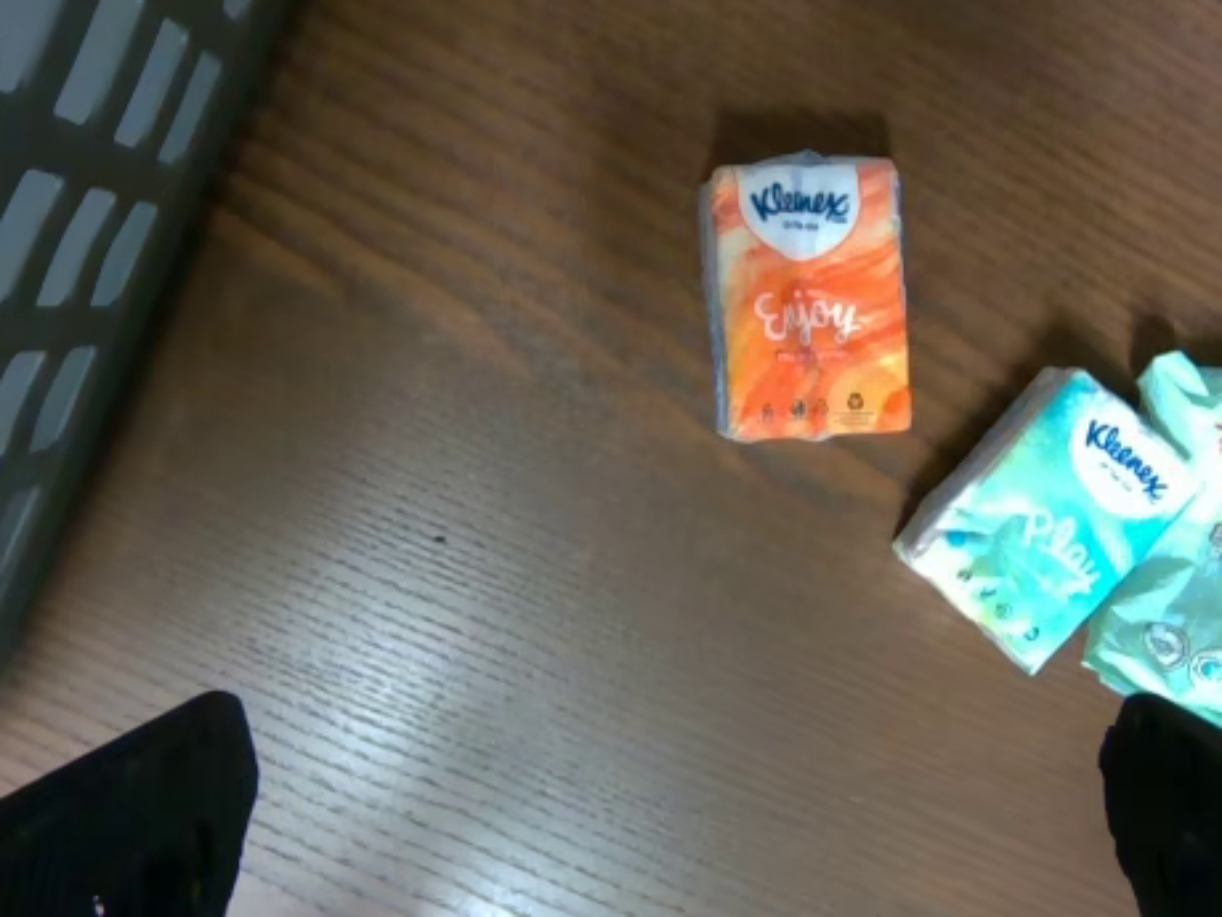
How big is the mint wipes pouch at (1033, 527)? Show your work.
Physical size ~ 7.2 cm
Edges: (960, 608), (1135, 418)
Size in pixels = sqrt((1135 - 960)**2 + (608 - 418)**2) = 258 px
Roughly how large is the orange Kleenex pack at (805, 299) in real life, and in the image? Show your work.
Physical size ~ 7.5 cm
Edges: (798, 155), (812, 437)
Size in pixels = sqrt((812 - 798)**2 + (437 - 155)**2) = 282 px
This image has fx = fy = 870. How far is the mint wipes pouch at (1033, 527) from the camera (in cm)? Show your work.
Distance from the camera = focal length * physical size / size in pixels = 870 * 7.2 / 258 = 24.3 cm
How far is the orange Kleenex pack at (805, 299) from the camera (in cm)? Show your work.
Distance from the camera = focal length * physical size / size in pixels = 870 * 7.5 / 282 = 23.1 cm
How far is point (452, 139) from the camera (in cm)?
24.7
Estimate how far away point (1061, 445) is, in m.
0.238
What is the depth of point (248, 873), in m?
0.264
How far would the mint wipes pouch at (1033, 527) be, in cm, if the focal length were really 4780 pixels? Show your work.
Distance from the camera = focal length * physical size / size in pixels = 4780 * 7.2 / 258 = 133.4 cm
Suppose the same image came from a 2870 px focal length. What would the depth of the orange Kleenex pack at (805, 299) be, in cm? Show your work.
Distance from the camera = focal length * physical size / size in pixels = 2870 * 7.5 / 282 = 76.3 cm
